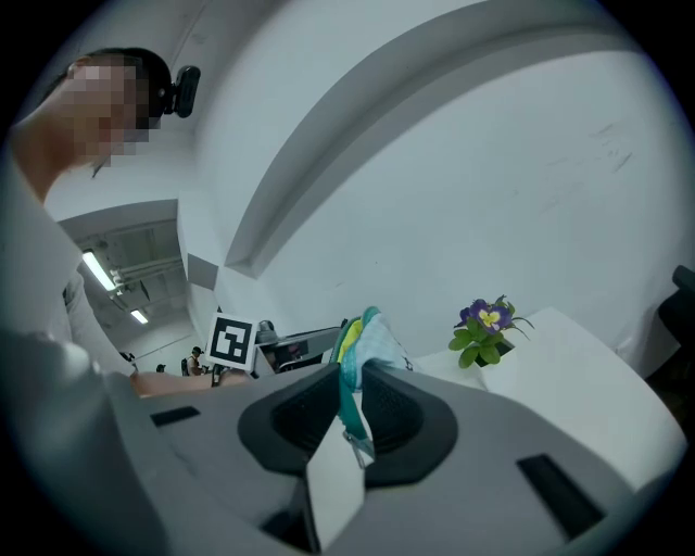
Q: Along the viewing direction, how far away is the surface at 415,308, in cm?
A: 48.4 cm.
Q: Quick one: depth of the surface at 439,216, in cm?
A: Around 38.5 cm.
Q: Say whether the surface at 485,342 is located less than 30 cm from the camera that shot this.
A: Yes
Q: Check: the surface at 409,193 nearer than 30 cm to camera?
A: No
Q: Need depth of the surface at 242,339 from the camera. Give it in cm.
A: Roughly 17.4 cm.
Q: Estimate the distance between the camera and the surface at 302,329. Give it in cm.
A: The camera is 82.4 cm from the surface at 302,329.
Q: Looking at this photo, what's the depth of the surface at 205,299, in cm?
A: 143.7 cm or so.
